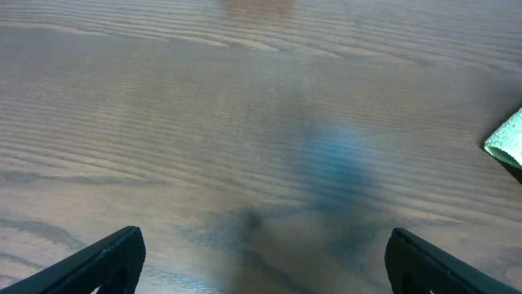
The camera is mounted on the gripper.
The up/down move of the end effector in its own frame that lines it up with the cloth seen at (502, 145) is 2.5 cm down.
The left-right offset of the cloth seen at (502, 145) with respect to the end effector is 20.5 cm to the right.
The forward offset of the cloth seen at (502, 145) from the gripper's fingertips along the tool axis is 13.1 cm.
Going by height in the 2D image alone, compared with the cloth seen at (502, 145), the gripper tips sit lower.
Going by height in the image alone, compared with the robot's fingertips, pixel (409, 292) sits lower.
